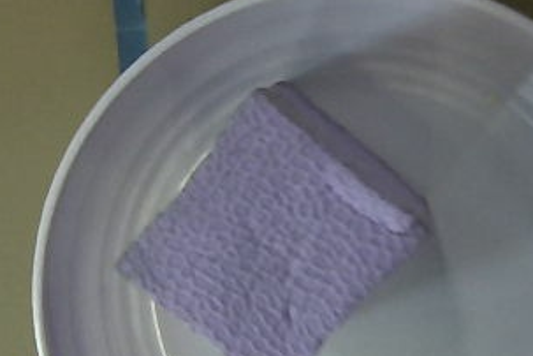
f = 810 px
Check whether the purple block at [292, 221] measures more than 28 mm from side to side. Yes or no? yes
